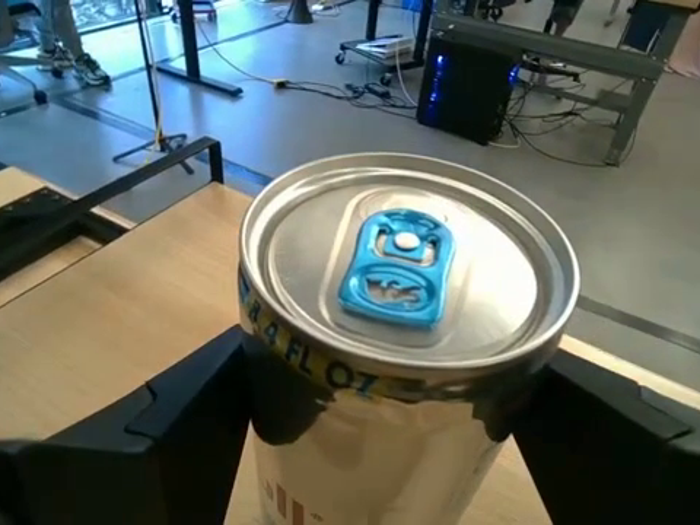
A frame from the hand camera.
<question>In this image, which is closer: the spot at pixel [398, 121] or the spot at pixel [581, 204]?</question>
<answer>the spot at pixel [581, 204]</answer>
<question>Calculate the distance from the spot at pixel [257, 397] to the spot at pixel [388, 429].</question>
<answer>2.8 cm</answer>
<question>I need to know which is nearer the camera, the spot at pixel [388, 429] or the spot at pixel [244, 473].</question>
<answer>the spot at pixel [388, 429]</answer>
<question>How far back from the spot at pixel [257, 397] is the spot at pixel [50, 82] along the optical axis?</question>
<answer>263.7 cm</answer>
<question>how far apart the spot at pixel [398, 121] and the spot at pixel [581, 204]</question>
<answer>111.9 cm</answer>
